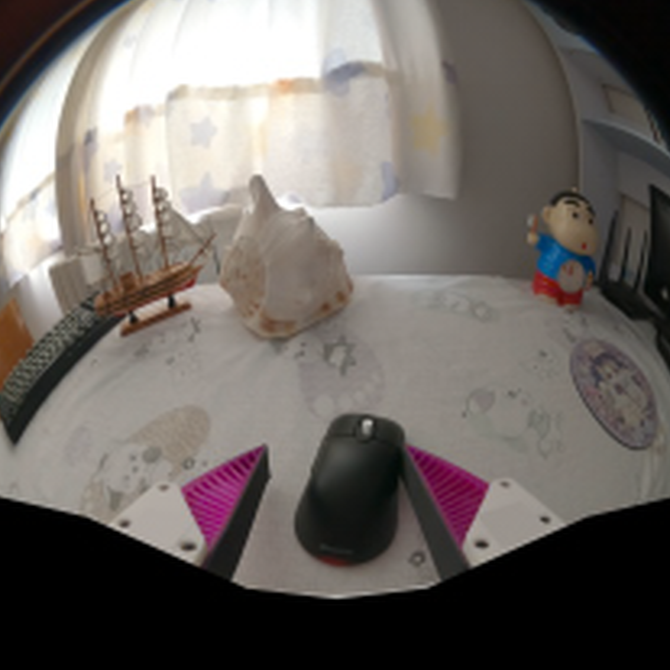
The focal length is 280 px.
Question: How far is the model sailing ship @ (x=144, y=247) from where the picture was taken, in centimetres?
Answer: 33.0 centimetres

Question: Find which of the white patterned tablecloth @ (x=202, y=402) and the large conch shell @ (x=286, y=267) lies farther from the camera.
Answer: the large conch shell

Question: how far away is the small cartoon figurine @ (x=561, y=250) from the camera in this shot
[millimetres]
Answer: 358 millimetres

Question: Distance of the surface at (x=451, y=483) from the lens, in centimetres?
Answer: 10.6 centimetres

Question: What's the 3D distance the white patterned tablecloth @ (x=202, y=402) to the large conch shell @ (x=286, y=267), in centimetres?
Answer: 17.7 centimetres

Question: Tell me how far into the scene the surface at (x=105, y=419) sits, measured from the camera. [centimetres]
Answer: 22.2 centimetres

